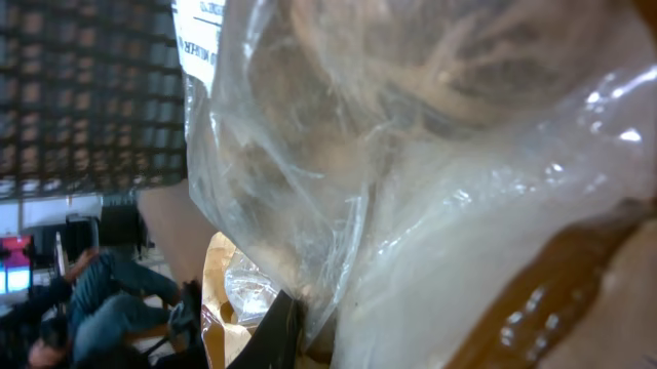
Question: If I'm looking through this camera, how far away is pixel (16, 37)? (in m) Just the number.
Answer: 0.325

Question: What's the range from the camera to pixel (118, 218)? (in m) Just the number.
Answer: 3.002

Question: Does pixel (33, 135) lie beyond 0.2 m of the camera?
Answer: yes

